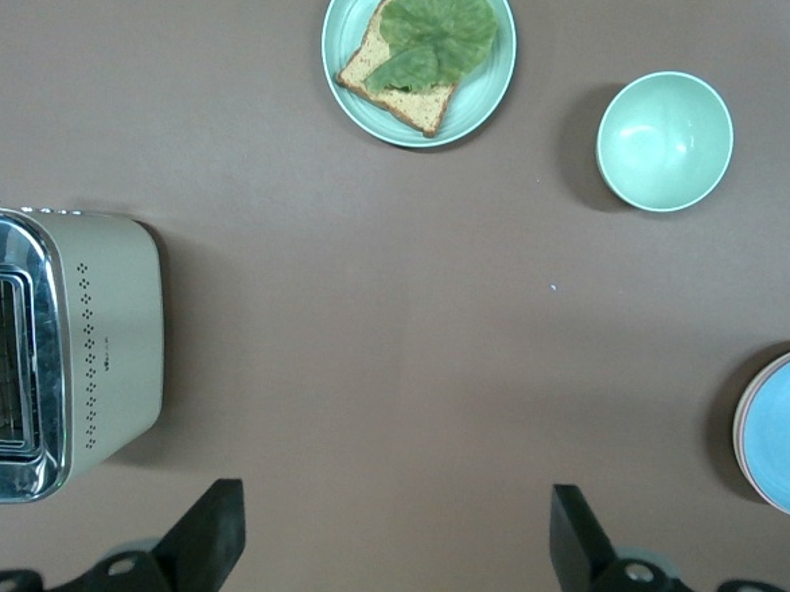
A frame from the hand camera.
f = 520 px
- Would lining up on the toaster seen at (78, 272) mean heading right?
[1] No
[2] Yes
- [1]
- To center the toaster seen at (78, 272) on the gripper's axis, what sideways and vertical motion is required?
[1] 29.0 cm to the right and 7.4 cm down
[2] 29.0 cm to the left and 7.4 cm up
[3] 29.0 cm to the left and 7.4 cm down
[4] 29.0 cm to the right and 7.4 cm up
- [2]
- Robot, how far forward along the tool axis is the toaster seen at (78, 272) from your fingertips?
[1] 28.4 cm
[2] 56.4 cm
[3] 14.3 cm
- [1]
